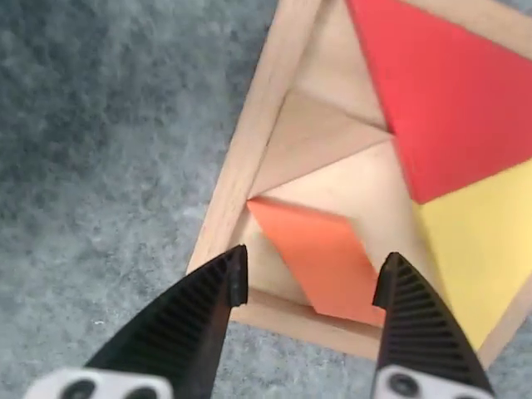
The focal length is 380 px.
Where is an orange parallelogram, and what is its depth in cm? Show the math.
Pixel: (328, 262)
Edges: (294, 277), (356, 235)
Apparent span = √((356 - 294)² + (277 - 235)²) = 75 px
Physical span ≈ 2.5 cm
Distance from the camera = focal length · physical span / apparent span = 380 · 2.5 / 75 = 12.7 cm
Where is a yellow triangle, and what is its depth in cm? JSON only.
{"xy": [482, 250], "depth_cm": 12.5}
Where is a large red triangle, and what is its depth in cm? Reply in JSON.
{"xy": [449, 100], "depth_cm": 11.1}
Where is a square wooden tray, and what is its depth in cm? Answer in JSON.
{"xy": [250, 141], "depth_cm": 11.6}
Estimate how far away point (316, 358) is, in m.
0.147
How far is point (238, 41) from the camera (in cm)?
10.8
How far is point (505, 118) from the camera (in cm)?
11.2
